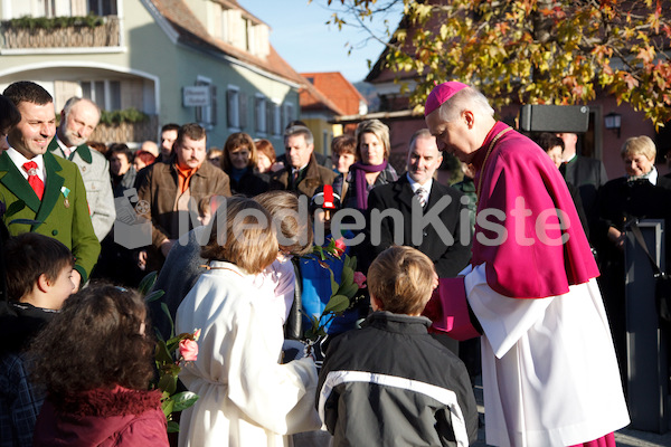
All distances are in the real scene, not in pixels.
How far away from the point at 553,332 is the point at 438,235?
2.35 metres

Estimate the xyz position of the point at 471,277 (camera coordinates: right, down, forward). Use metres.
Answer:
(0.60, 0.24, 3.46)

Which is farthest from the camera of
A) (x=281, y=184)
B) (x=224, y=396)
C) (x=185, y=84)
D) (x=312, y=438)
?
(x=185, y=84)

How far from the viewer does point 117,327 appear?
8.38 feet

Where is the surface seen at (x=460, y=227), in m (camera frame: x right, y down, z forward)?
(0.92, 0.03, 5.76)

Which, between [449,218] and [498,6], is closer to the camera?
[449,218]

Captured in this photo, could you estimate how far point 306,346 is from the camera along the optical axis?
3453 mm

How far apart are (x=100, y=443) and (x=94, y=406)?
0.12 meters

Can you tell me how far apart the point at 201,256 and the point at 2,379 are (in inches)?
36.0

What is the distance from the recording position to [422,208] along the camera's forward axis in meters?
5.73

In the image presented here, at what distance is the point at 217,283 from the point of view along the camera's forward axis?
3.12m

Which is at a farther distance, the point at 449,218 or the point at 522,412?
the point at 449,218

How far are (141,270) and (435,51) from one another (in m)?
5.64

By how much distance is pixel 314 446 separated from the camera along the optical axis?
3.77 m

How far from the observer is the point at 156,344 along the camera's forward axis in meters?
2.84

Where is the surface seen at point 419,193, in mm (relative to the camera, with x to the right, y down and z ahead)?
(624, -219, 5789)

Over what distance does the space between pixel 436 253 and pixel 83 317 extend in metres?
3.48

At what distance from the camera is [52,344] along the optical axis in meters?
2.54

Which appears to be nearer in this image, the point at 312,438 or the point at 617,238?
the point at 312,438

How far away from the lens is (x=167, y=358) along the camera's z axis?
9.55 ft

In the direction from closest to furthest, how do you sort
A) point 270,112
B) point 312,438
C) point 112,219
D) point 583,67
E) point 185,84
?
point 312,438
point 112,219
point 583,67
point 185,84
point 270,112

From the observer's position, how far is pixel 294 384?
3201 millimetres

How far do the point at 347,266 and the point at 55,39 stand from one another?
28463 mm
